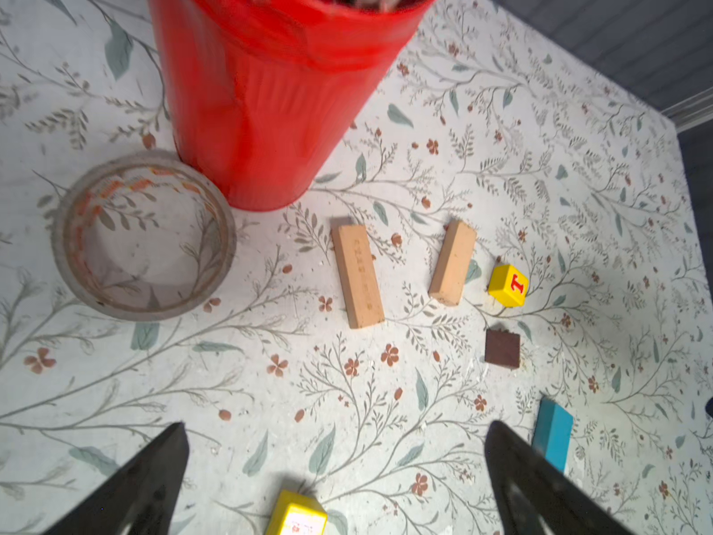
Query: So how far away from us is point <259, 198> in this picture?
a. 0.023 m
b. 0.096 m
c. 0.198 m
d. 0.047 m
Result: c
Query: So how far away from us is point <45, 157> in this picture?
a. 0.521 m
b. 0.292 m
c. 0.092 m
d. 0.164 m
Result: d
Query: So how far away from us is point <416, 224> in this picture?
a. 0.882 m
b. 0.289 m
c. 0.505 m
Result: b
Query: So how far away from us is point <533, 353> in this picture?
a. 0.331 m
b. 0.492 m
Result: a
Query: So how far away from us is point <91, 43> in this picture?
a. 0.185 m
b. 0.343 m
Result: a
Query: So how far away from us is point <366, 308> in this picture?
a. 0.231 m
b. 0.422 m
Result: a
